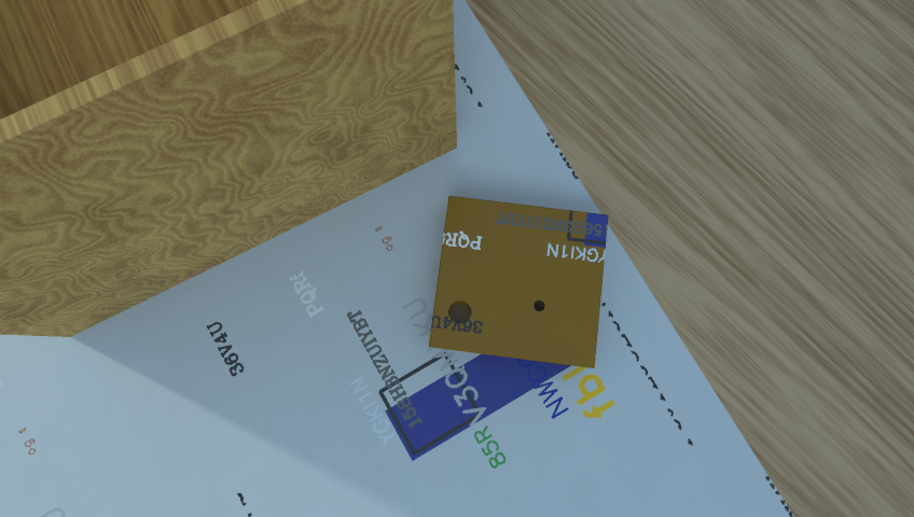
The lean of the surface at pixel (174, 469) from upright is 90 deg.
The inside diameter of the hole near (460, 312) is 0.010 m.
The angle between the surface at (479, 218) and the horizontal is 0 deg.
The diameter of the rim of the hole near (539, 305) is 0.005 m.
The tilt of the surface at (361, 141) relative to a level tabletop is 90 deg.
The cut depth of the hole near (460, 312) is 0.010 m.
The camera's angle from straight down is 9 deg.
